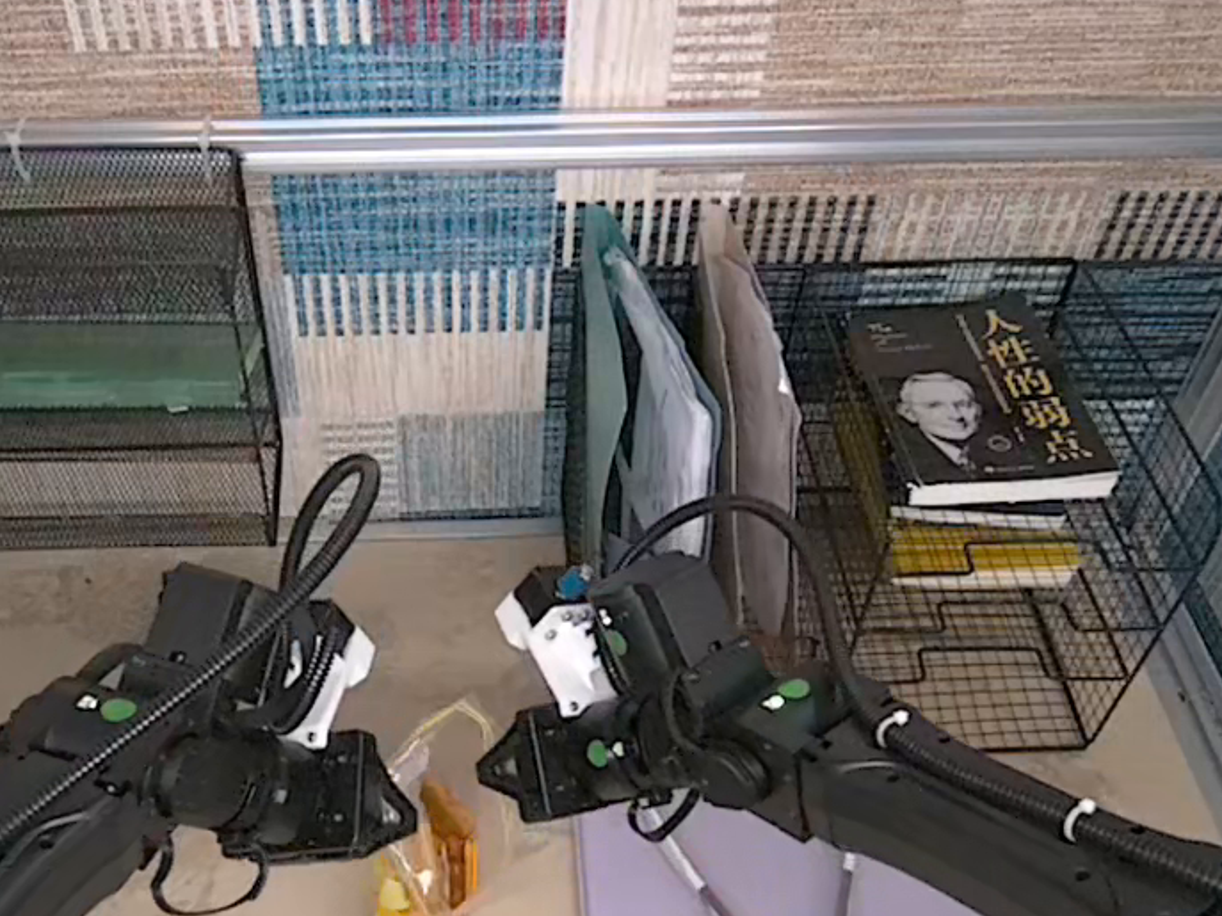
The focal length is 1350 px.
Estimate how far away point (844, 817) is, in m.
0.621
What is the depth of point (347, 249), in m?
1.058
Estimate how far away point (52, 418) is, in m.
1.174
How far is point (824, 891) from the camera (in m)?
0.996
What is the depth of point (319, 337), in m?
1.119
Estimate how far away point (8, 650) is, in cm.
115.4
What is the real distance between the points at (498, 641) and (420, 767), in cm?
12.7
